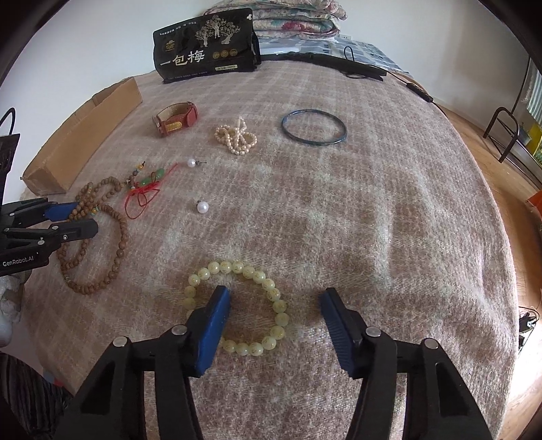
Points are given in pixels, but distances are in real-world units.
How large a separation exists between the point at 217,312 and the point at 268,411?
65 millimetres

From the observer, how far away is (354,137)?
0.637ft

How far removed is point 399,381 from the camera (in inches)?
3.05

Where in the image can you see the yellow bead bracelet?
(276, 305)

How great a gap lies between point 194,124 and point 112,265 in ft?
0.598

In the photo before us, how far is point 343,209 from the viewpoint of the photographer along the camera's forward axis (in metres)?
0.147

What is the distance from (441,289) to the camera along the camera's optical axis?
4.09 inches

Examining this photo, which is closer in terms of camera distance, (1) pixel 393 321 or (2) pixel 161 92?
(1) pixel 393 321

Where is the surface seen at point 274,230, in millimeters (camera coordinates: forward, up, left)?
(139, -7, -2)

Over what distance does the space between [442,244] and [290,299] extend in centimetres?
12.7

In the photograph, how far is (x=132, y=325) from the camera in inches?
4.14

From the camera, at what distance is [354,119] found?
0.215 meters

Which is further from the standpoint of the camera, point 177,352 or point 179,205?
point 179,205

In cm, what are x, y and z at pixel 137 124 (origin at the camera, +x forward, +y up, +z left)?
(25.6, 15.6, 21.0)

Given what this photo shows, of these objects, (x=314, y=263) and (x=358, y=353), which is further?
(x=314, y=263)

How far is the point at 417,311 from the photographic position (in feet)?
0.326

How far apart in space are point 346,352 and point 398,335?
0.055 m

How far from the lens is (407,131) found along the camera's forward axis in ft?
0.673
